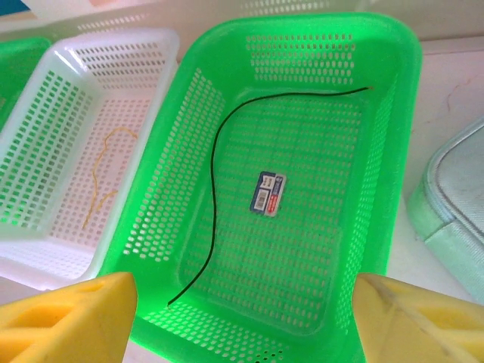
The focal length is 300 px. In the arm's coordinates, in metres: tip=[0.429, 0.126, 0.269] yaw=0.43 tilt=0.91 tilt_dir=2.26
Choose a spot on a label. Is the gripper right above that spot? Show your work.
Label: pixel (268, 191)
Spot straight below the gripper: (316, 301)
Gap right in the picture ~ -0.047 m
Gap up in the picture ~ 0.128 m
Picture right, in the arm's axes = (cos(yaw), sin(yaw)) = (cos(0.43), sin(0.43)) = (0.909, 0.417)
Picture up, in the arm's axes = (-sin(yaw), cos(yaw)) = (-0.417, 0.909)
Move = gap right * picture right + gap up * picture up = -0.047 * (0.909, 0.417) + 0.128 * (-0.417, 0.909) = (-0.096, 0.097) m
New position = tip + move = (0.429, 0.126) + (-0.096, 0.097) = (0.333, 0.223) m
Distance to move = sqrt((-0.096)**2 + 0.097**2) = 0.136 m
Lined up (within 0.02 m)? 0.136 >= 0.02, so no
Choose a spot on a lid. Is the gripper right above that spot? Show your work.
Lid: pixel (454, 205)
Spot straight below the gripper: (316, 301)
Gap right in the picture ~ 0.118 m
Gap up in the picture ~ 0.068 m
Picture right, in the arm's axes = (cos(yaw), sin(yaw)) = (cos(0.43), sin(0.43)) = (0.909, 0.417)
Picture up, in the arm's axes = (-sin(yaw), cos(yaw)) = (-0.417, 0.909)
Move = gap right * picture right + gap up * picture up = 0.118 * (0.909, 0.417) + 0.068 * (-0.417, 0.909) = (0.079, 0.111) m
New position = tip + move = (0.429, 0.126) + (0.079, 0.111) = (0.508, 0.237) m
Distance to move = sqrt(0.079**2 + 0.111**2) = 0.136 m
Lined up (within 0.02 m)? 0.136 >= 0.02, so no
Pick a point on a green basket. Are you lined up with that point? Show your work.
Green basket: pixel (401, 113)
Spot straight below the gripper: (316, 301)
Gap right in the picture ~ 0.095 m
Gap up in the picture ~ 0.152 m
Picture right, in the arm's axes = (cos(yaw), sin(yaw)) = (cos(0.43), sin(0.43)) = (0.909, 0.417)
Picture up, in the arm's axes = (-sin(yaw), cos(yaw)) = (-0.417, 0.909)
Move = gap right * picture right + gap up * picture up = 0.095 * (0.909, 0.417) + 0.152 * (-0.417, 0.909) = (0.023, 0.178) m
New position = tip + move = (0.429, 0.126) + (0.023, 0.178) = (0.452, 0.304) m
Distance to move = sqrt(0.023**2 + 0.178**2) = 0.179 m
Lined up (within 0.02 m)? 0.179 >= 0.02, so no
